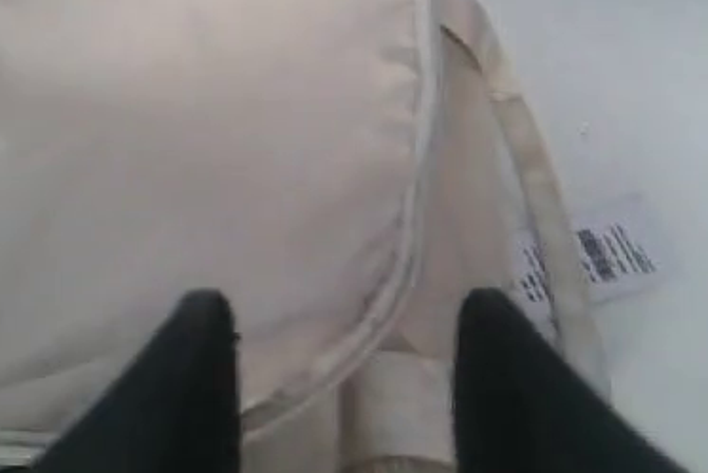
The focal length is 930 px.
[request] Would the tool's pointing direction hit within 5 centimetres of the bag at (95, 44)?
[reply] No.
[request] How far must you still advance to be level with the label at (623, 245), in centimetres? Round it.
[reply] 34 centimetres in the pointing direction.
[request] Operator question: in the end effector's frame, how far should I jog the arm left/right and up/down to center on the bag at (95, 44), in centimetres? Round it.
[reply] The alignment correction needed for the bag at (95, 44) in the gripper's own frame is 10 centimetres to the left and 4 centimetres down.
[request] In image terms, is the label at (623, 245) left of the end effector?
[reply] No.
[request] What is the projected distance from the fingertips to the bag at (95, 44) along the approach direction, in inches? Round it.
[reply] Approx. 11 inches.
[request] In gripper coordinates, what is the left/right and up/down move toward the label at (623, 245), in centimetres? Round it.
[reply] Move 15 centimetres to the right and 17 centimetres down.
